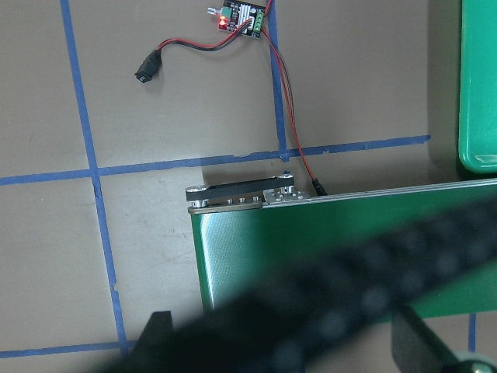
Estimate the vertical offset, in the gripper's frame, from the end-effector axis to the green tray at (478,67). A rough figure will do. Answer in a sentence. Go 7 inches up.
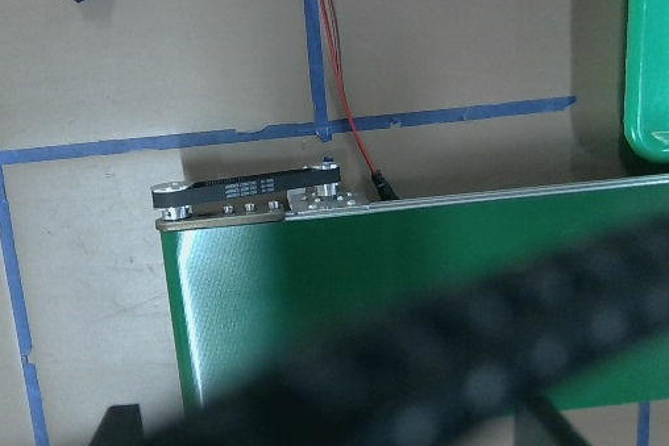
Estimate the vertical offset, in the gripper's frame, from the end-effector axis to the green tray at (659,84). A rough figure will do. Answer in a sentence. Go 4 inches up.
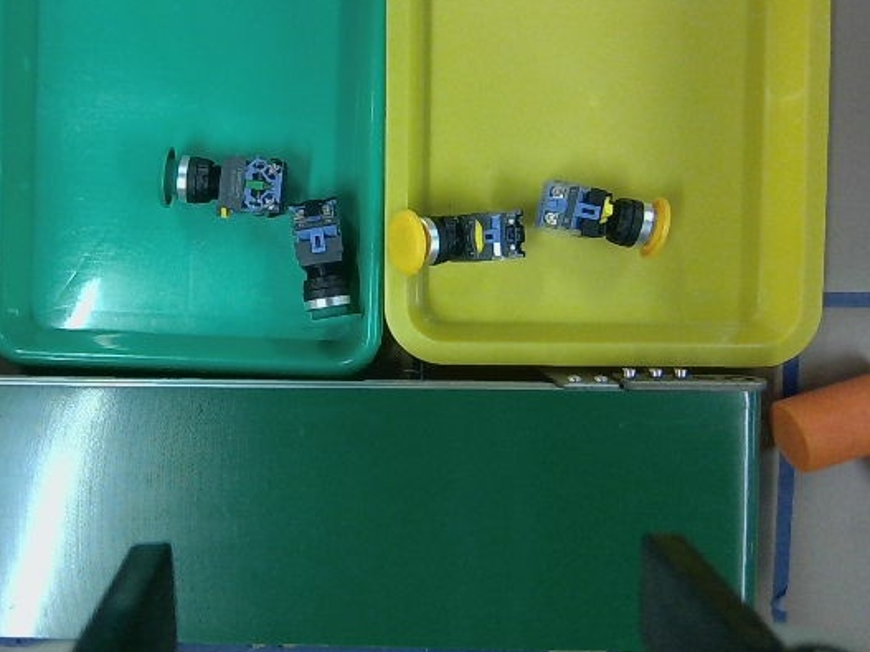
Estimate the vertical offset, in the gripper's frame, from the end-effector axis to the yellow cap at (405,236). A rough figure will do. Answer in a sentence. Go 2 inches up.
